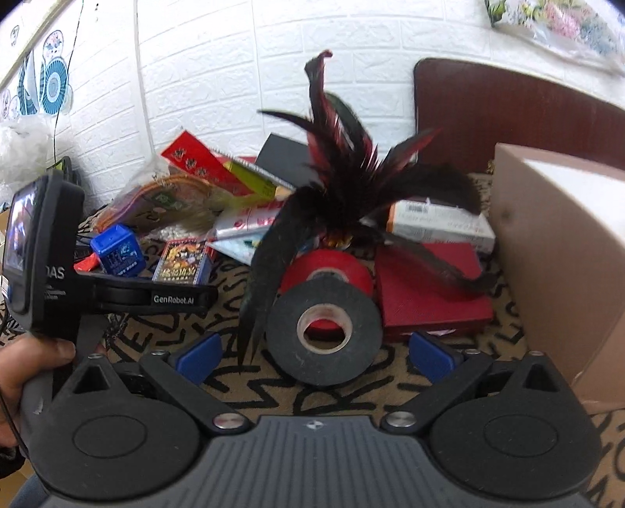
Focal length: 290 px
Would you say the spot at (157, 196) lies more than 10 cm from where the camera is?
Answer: Yes.
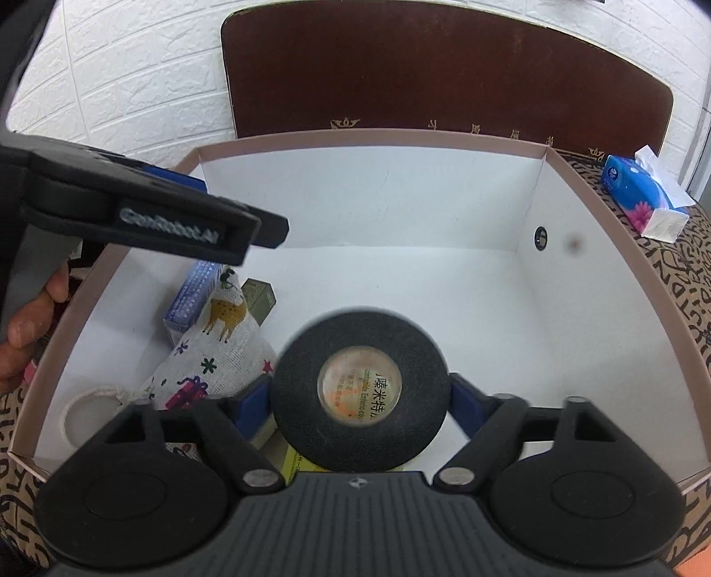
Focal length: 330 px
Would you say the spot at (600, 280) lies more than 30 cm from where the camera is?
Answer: No.
